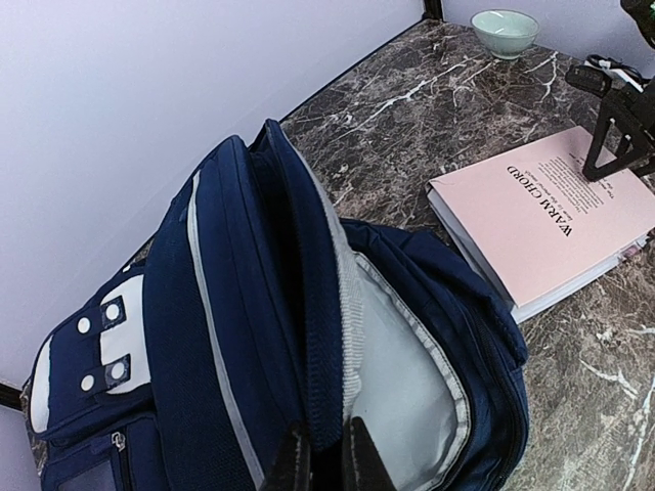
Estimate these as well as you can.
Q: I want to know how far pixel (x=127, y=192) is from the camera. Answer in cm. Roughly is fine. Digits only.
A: 47
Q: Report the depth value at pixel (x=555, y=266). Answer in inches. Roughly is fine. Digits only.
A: 9
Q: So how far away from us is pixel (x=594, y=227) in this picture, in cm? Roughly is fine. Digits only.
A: 24
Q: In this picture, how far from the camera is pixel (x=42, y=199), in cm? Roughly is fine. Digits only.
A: 38
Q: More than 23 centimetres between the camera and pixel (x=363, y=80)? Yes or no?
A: Yes.
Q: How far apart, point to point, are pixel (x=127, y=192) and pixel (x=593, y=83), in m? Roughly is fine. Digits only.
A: 0.61
